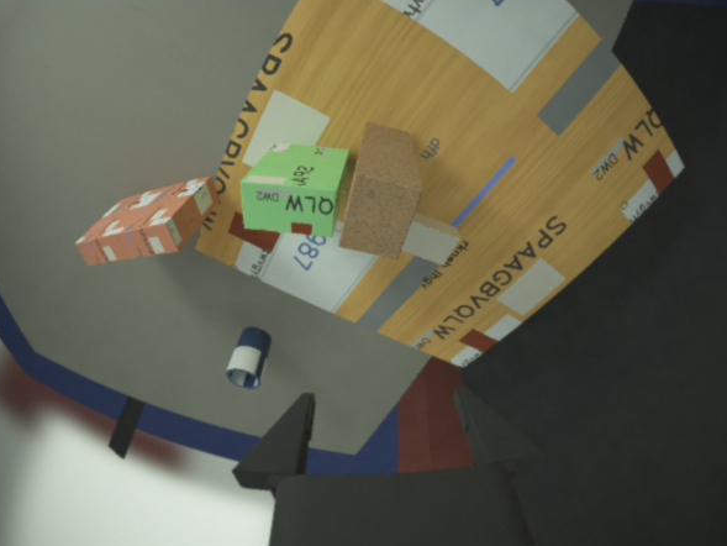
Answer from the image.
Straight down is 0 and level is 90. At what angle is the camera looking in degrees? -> 39
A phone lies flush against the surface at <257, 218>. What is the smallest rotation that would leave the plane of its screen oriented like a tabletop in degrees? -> 0
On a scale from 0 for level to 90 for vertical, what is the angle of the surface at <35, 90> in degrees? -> 0
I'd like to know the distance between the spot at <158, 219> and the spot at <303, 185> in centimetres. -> 13.5
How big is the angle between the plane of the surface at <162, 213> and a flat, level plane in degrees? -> 90
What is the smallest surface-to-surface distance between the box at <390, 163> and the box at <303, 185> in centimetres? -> 0.7
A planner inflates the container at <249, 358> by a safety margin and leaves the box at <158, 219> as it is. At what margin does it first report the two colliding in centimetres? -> 19.0
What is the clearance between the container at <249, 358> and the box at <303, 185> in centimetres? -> 22.2
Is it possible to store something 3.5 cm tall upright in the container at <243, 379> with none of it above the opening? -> yes
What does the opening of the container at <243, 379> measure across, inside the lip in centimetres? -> 3.9
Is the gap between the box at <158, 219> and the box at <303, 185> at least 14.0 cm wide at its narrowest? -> no
